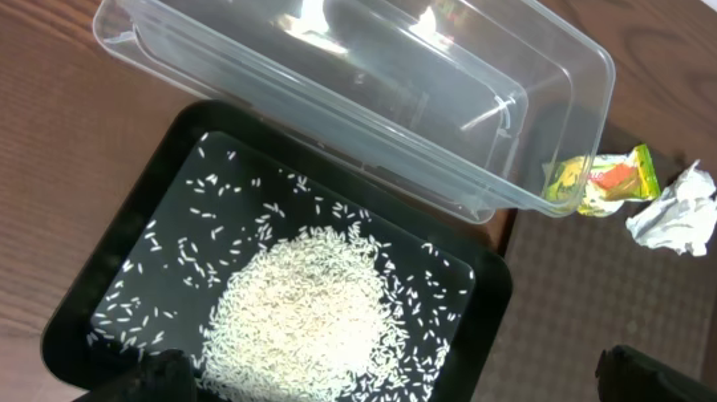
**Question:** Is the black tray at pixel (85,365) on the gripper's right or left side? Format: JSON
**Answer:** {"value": "left"}

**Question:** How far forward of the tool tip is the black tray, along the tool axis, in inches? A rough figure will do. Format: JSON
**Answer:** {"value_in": 5}

